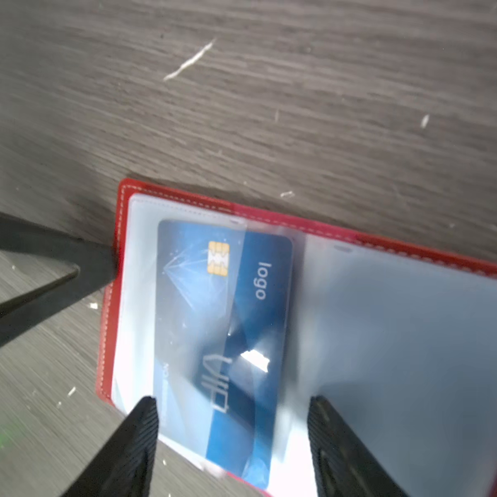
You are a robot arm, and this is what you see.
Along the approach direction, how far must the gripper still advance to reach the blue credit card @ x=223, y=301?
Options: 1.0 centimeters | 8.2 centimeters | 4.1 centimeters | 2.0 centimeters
2.0 centimeters
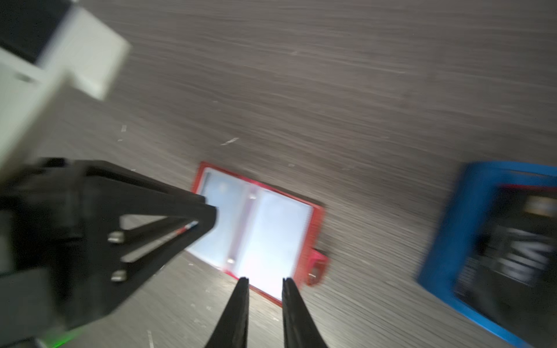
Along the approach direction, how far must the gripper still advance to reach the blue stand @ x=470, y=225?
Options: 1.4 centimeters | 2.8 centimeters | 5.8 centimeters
5.8 centimeters
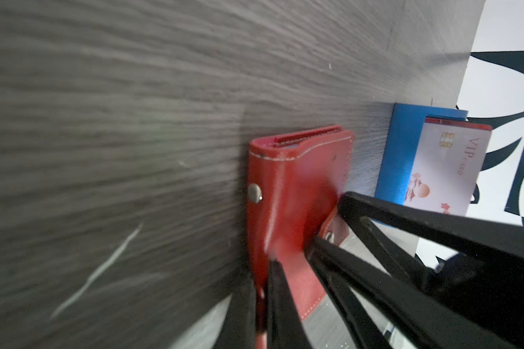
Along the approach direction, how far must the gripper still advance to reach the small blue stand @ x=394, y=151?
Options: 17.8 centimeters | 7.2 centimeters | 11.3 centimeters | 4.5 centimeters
11.3 centimeters
